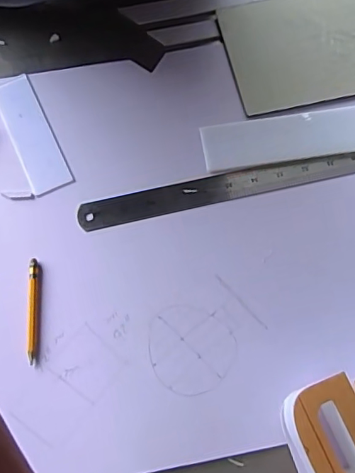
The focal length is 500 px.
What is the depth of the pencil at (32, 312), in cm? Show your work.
Opposite edges: (33, 258), (31, 365)
Real size across the line of sight ≈ 9.4 cm
Size in pixels = √((33 - 31)² + (365 - 258)²) = 107 px
Depth = focal length × real size / size in pixels = 500 × 9.4 / 107 = 43.9 cm
